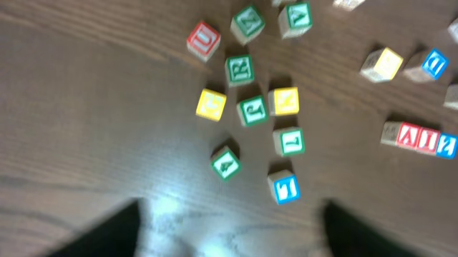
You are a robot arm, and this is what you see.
1. If the photo is flipped horizontally, on which side of the yellow block located at (285, 95) would the cube located at (383, 61) appear: right or left?
left
2. Suppose the planner flips the frame vertically. Which side, right or left, holds the cube located at (383, 61)?
right
